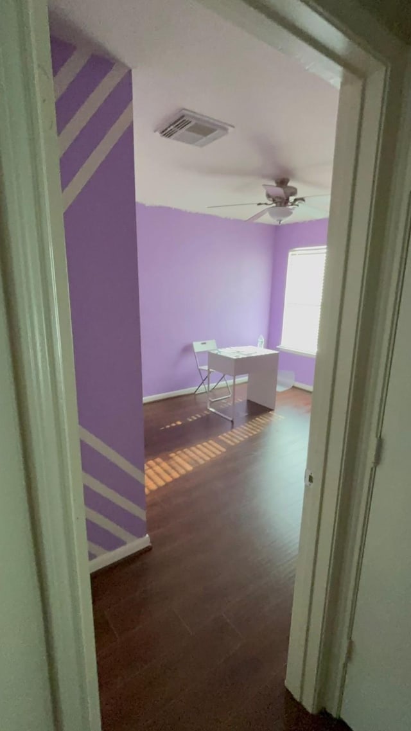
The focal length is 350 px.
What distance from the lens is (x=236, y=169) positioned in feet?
9.16

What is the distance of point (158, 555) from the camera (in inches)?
82.8

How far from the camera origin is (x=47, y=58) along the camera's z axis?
430mm

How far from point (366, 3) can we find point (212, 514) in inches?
99.5

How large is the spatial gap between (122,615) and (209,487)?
1.17m

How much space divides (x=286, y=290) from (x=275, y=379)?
1.89 meters

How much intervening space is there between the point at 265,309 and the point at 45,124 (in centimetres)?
556

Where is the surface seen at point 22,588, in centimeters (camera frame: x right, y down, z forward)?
(-26, 31, 50)

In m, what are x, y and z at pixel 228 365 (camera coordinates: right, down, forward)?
(0.26, 0.00, 3.98)

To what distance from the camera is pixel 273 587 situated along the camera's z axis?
1894 mm

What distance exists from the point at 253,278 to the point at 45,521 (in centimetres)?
534

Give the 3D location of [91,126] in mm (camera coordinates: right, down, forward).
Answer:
(-494, -1037, 1519)

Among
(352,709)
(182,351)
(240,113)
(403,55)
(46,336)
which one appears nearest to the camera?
(46,336)

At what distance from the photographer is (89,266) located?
1.63 meters

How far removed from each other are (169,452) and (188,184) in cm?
251

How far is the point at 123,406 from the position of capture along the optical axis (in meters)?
1.88

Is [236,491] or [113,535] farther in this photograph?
[236,491]

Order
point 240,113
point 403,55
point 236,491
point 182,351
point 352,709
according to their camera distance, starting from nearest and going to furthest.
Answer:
point 403,55 < point 352,709 < point 240,113 < point 236,491 < point 182,351

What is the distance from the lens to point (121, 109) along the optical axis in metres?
1.60

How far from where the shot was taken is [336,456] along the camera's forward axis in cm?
112

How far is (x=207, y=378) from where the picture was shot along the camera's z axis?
5113 millimetres

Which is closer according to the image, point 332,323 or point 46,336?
point 46,336

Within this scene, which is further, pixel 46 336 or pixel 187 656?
pixel 187 656
